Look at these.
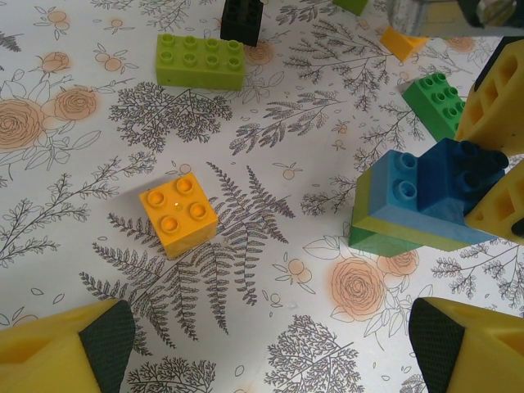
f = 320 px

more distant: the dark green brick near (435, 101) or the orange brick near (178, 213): the dark green brick
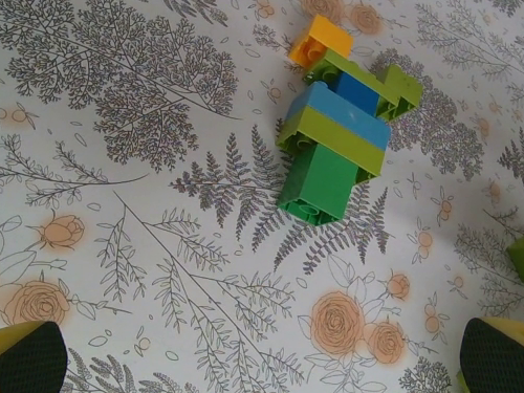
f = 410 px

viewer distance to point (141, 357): 8.5 in
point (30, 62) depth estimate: 8.8 in
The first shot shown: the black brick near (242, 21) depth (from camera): 10.1 in
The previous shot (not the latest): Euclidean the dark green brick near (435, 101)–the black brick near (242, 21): 6.8 in
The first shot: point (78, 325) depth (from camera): 2.9 in
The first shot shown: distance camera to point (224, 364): 7.1 in
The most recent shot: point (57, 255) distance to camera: 8.3 in
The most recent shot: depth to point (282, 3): 11.9 in
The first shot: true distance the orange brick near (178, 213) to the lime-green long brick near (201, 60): 5.0 in
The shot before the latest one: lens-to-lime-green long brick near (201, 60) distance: 9.2 in
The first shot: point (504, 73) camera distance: 5.1 in
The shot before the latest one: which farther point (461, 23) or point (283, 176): point (283, 176)
